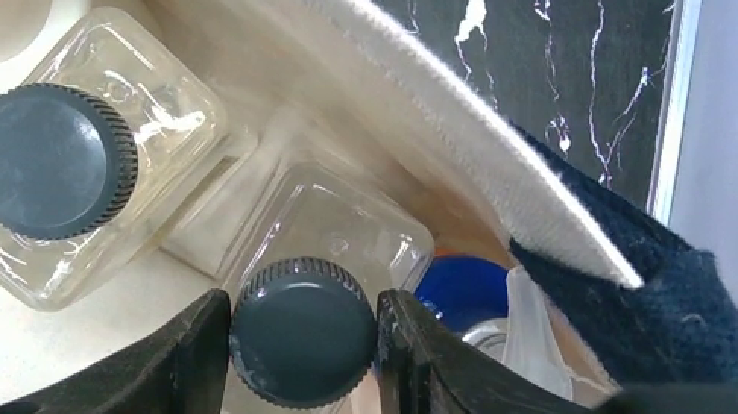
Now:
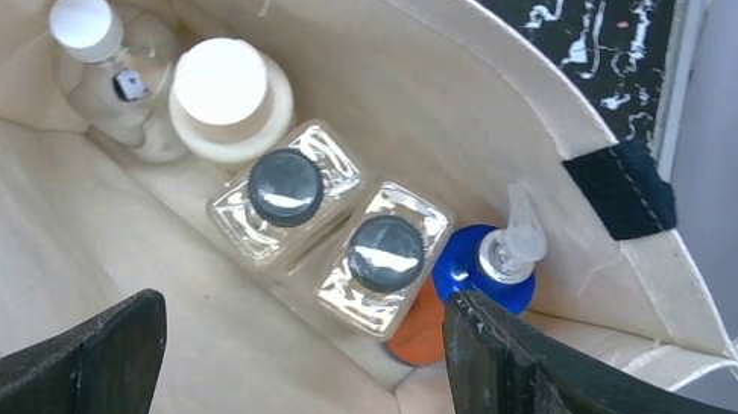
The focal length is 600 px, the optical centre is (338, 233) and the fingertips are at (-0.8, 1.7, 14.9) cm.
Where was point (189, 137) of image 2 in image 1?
out of view
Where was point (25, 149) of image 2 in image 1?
out of view
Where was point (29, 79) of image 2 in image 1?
out of view
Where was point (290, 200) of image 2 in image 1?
[55, 194]
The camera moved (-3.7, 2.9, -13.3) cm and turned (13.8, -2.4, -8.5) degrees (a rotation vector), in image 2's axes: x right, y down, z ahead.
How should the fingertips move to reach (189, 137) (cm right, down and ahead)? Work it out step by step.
Match in image 1: out of view, so can't triangulate
Depth by eye ≈ 33.1 cm
Right of the camera = (x − centre x) × depth / focal length = (189 − 338) × 33.1 / 600 = -8.2 cm
Down from the camera = (y − centre y) × depth / focal length = (137 − 233) × 33.1 / 600 = -5.3 cm
Offset = (right, down, depth) − fingertips = (-8.2, -5.3, 33.1) − (-0.8, 1.7, 14.9) = (-7.4, -7.0, 18.2) cm
Between the fingers? no
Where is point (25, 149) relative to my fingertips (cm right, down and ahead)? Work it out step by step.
Match in image 1: out of view, so can't triangulate
Depth by eye ≈ 33.3 cm
Right of the camera ≈ -17.6 cm
Down from the camera ≈ -4.7 cm
Offset = (right, down, depth) − fingertips = (-17.6, -4.7, 33.3) − (-0.8, 1.7, 14.9) = (-16.8, -6.4, 18.4) cm
Between the fingers? no
